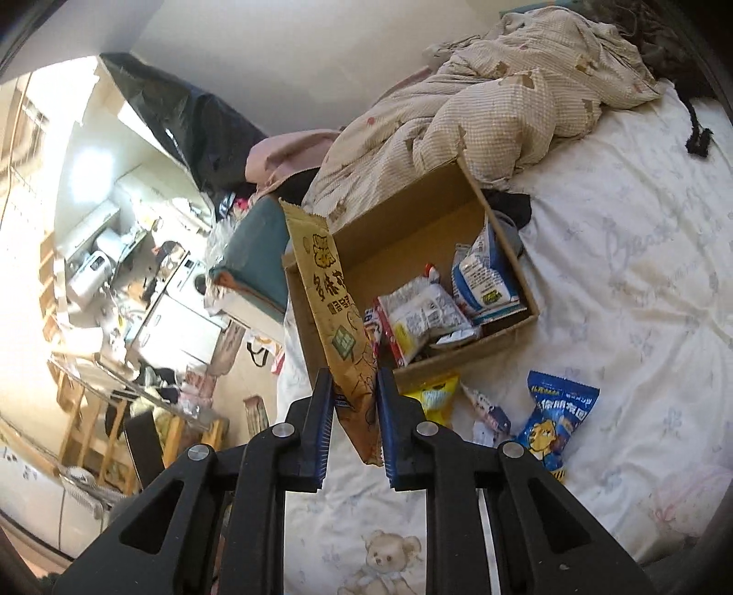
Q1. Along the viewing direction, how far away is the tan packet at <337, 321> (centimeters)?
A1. 11.5 centimeters

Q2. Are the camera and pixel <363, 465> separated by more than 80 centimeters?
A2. no

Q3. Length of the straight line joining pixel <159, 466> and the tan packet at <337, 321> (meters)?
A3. 0.186 meters

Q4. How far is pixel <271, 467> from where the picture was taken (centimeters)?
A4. 5.9 centimeters

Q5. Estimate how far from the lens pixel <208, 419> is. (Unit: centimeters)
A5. 150.4 centimeters

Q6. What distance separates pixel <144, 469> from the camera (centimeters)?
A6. 13.8 centimeters

